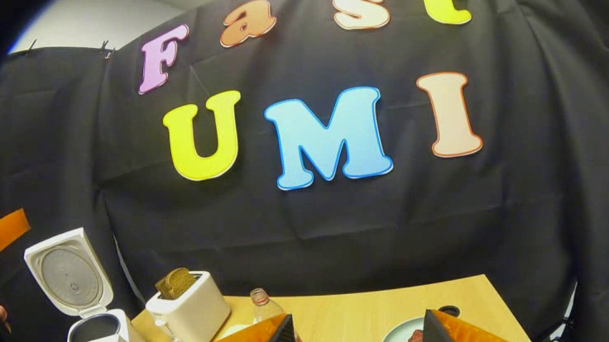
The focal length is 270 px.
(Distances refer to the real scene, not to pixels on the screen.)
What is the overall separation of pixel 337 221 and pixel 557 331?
0.963 m

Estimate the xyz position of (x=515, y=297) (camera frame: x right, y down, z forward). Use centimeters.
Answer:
(66.5, 45.3, 56.6)

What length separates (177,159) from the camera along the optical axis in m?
0.866

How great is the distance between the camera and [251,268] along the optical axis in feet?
2.702

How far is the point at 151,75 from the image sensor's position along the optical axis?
90.8 cm

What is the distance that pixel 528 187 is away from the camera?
589mm

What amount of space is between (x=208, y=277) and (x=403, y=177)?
2.041ft

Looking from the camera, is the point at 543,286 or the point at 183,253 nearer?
the point at 543,286

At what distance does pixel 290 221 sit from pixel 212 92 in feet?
1.847

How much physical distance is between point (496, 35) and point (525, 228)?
741 mm

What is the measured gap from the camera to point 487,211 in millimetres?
640

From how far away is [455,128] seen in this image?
0.676m

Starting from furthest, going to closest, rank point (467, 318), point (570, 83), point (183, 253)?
point (183, 253) → point (570, 83) → point (467, 318)

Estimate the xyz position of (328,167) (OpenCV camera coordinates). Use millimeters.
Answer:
(69, -12, 770)

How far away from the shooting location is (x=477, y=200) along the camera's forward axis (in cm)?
65.0

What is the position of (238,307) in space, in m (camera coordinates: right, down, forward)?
(-0.218, 0.447, 0.688)

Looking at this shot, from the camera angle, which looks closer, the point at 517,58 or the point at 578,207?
the point at 578,207

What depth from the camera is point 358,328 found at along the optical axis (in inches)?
19.22

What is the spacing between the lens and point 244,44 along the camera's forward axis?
0.836 meters

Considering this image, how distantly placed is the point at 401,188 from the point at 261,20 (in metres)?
0.831

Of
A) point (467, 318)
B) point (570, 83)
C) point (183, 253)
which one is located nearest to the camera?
point (467, 318)

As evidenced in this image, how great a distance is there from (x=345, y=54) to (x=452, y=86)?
0.344 meters

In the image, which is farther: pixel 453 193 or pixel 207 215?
pixel 207 215
